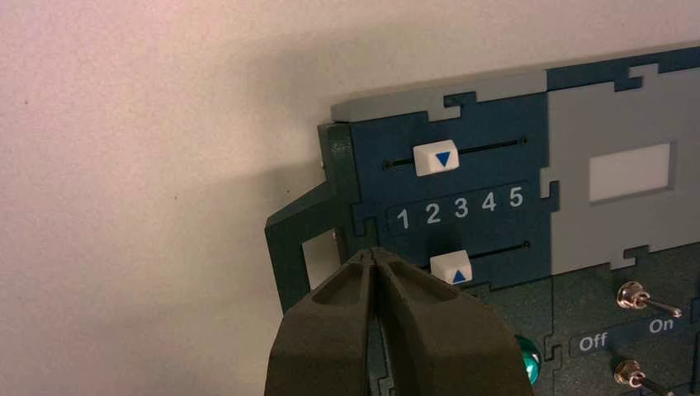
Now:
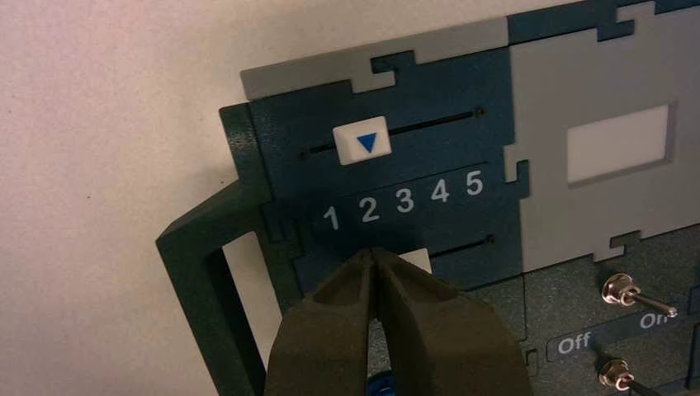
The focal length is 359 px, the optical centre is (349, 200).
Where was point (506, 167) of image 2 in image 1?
[541, 186]
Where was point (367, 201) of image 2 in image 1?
[432, 206]
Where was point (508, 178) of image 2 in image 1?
[542, 194]
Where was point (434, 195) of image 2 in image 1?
[484, 205]
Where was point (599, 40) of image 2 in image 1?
[616, 90]
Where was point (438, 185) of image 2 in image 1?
[488, 196]
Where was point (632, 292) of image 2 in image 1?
[643, 297]
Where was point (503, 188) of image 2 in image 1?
[538, 202]
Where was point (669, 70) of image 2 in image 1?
[670, 116]
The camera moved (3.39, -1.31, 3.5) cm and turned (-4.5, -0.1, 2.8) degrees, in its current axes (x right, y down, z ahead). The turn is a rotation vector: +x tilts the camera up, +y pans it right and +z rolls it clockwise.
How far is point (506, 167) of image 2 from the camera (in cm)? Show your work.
Match in image 1: (541, 186)
Lens distortion: small
Without the rotation = (541, 186) rotated by (4.5, 0.1, -2.8) degrees = (542, 148)
Parallax in x = 542 − 506 = 36 px
Pixels from centre = 542 − 349 = 193 px
Depth = (focal length × move right − pixels from centre × move ahead) ÷ parallax = (359 × 3.39 − 193 × 3.5) ÷ 36 = (1217.01 − 675.5) ÷ 36 = 541.51 ÷ 36 = 15.0 cm
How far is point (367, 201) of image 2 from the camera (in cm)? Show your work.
Match in image 1: (432, 206)
Lens distortion: small
Without the rotation = (432, 206) rotated by (4.5, 0.1, -2.8) degrees = (432, 174)
Parallax in x = 432 − 367 = 65 px
Pixels from centre = 432 − 349 = 83 px
Depth = (focal length × move right − pixels from centre × move ahead) ÷ parallax = (359 × 3.39 − 83 × 3.5) ÷ 65 = (1217.01 − 290.5) ÷ 65 = 926.51 ÷ 65 = 14.3 cm
